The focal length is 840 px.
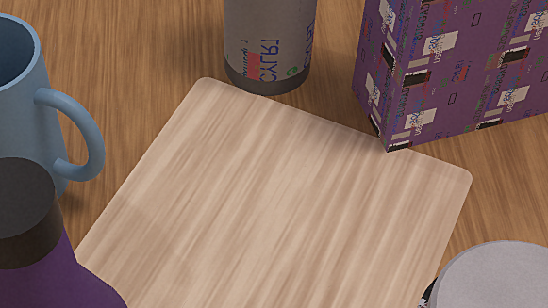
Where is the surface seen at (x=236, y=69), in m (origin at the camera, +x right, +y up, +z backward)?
(-0.026, 0.059, -0.580)

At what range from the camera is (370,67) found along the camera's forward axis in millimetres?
552

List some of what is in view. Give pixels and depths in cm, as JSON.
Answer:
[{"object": "mug", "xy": [7, 108], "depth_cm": 44.4}]

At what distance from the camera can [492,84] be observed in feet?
1.771

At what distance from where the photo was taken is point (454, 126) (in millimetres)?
562

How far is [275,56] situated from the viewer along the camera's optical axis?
558 mm

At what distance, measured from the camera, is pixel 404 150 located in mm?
562

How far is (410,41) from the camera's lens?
48.3cm

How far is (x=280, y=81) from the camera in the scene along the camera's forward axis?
579 mm

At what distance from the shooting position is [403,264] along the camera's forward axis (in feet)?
1.664
